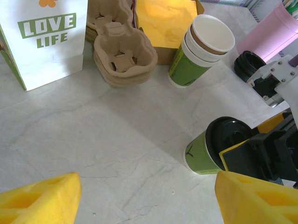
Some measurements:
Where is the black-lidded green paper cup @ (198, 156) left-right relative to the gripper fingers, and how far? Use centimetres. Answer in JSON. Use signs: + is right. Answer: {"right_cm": 8.6}
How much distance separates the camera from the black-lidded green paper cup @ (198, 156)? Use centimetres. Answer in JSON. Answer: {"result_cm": 30.5}
